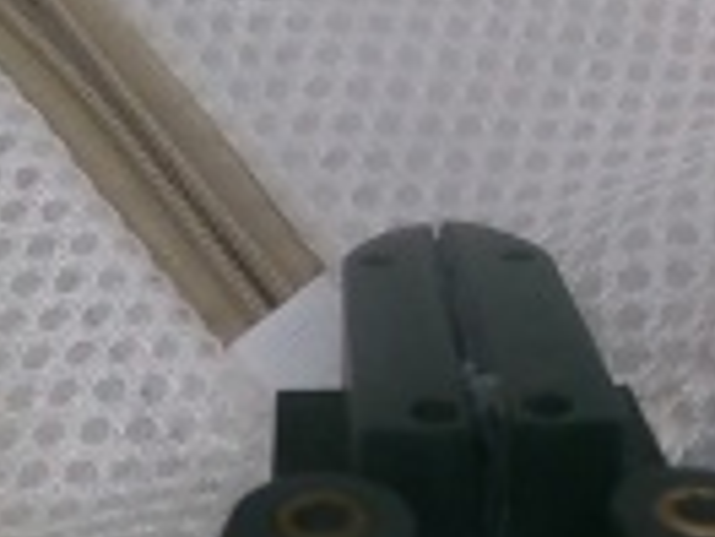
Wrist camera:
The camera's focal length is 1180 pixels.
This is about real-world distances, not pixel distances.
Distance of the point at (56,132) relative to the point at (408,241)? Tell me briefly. Around 0.035 m, point to point.
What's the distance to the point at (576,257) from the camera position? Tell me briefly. Approximately 0.099 m.
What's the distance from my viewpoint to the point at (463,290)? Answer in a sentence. I'd say 0.089 m.
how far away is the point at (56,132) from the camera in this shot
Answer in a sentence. The point at (56,132) sits about 0.107 m away.
